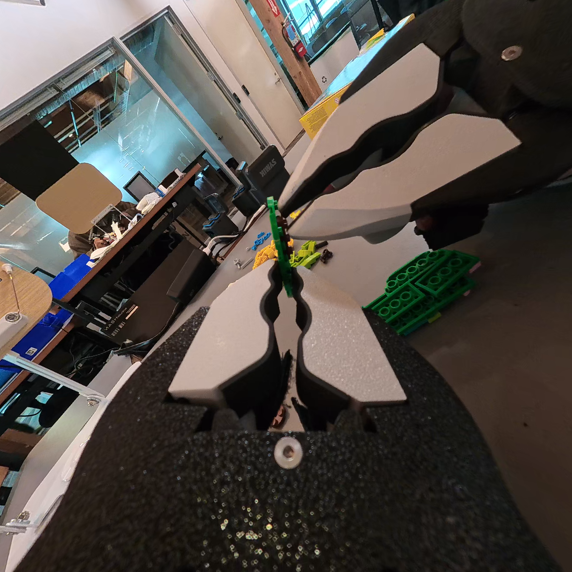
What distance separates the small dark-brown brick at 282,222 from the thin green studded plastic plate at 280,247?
1.4cm
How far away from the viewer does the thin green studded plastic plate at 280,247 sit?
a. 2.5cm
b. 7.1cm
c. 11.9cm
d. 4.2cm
c
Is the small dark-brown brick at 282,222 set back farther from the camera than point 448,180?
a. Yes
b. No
a
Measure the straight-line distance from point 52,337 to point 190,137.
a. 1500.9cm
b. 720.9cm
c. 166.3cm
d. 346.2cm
d
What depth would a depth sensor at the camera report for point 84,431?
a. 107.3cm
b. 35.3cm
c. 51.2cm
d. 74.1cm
b
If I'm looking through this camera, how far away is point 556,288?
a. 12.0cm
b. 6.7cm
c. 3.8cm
a
